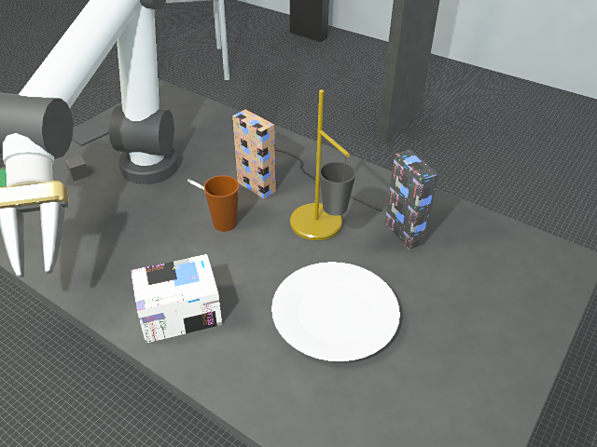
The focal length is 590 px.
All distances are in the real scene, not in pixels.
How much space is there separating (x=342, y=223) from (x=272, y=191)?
0.610 ft

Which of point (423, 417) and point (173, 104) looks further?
point (173, 104)

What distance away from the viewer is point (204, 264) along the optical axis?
1.06m

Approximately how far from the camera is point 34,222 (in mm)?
1279

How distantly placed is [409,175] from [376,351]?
1.142 ft

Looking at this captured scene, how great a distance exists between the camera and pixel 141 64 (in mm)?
1258

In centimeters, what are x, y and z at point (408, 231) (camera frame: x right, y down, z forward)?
(22.5, 1.6, 120.7)

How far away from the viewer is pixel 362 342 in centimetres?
103.8

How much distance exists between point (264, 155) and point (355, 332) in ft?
1.44

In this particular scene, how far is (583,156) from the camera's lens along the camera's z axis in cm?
264.6

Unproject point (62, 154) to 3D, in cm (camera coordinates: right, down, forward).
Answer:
(-42.6, -12.5, 105.9)

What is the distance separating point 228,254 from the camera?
3.972ft

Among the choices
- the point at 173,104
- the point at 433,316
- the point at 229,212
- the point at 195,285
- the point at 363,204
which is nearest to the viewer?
the point at 195,285

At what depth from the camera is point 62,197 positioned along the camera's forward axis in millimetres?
996

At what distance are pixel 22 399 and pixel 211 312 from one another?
991mm

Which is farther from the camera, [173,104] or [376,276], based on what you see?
[173,104]

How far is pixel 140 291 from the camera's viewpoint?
101.5cm

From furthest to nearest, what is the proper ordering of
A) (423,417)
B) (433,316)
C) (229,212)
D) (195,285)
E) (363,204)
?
(363,204) > (229,212) > (433,316) > (195,285) > (423,417)

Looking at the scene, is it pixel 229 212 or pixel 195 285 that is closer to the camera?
pixel 195 285

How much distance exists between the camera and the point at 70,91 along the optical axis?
106.7 cm

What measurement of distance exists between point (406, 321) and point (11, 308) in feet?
4.76

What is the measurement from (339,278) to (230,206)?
0.885 feet

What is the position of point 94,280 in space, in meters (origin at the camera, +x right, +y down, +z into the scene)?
(-0.400, 0.113, 1.153)
